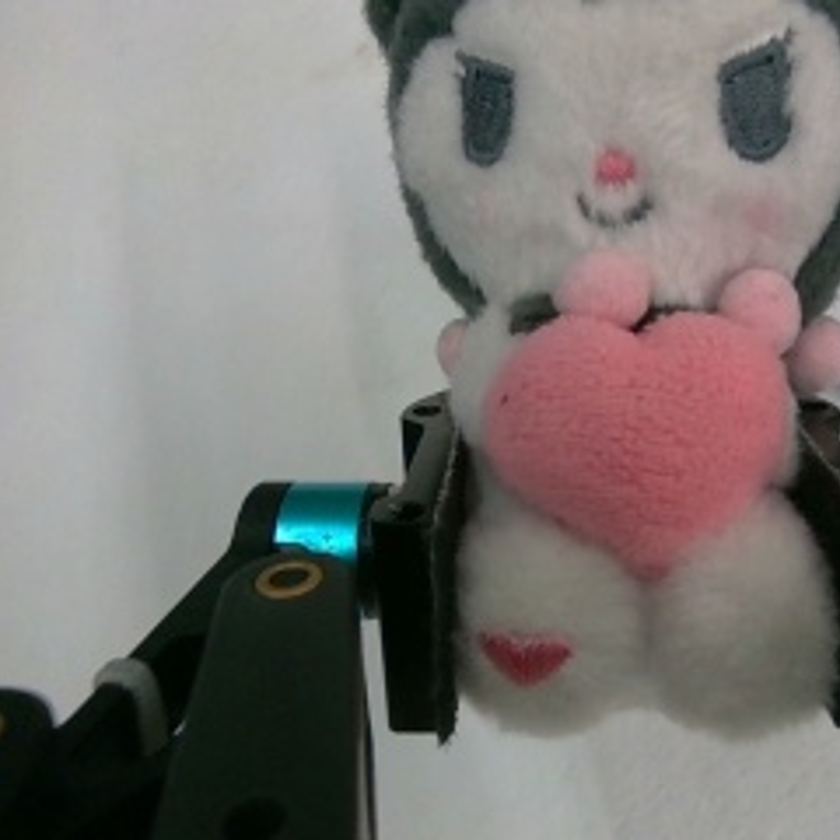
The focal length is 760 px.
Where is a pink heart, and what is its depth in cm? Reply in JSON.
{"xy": [635, 418], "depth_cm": 7.3}
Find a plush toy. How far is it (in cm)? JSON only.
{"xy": [645, 141], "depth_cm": 7.7}
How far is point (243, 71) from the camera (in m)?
0.261
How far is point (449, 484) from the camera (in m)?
0.081
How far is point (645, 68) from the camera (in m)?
0.075
